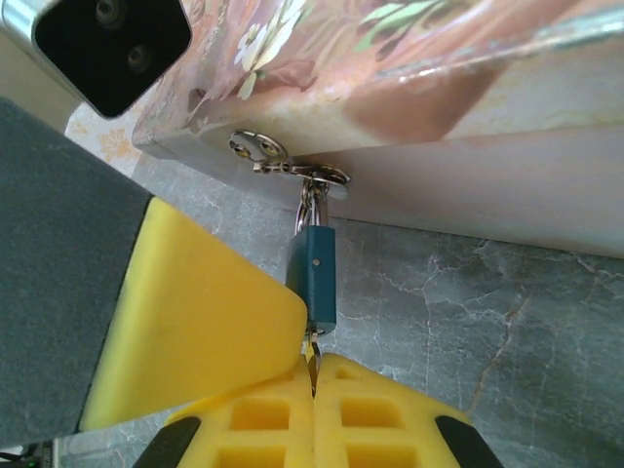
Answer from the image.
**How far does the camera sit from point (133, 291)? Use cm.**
Looks like 5.4 cm.

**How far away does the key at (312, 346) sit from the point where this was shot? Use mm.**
It's roughly 90 mm from the lens.

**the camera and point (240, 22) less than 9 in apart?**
Yes.

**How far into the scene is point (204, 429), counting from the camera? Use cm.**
6.1 cm from the camera.

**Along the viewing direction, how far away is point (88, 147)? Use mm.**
About 614 mm.

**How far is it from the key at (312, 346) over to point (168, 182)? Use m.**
Roughly 0.392 m in a straight line.

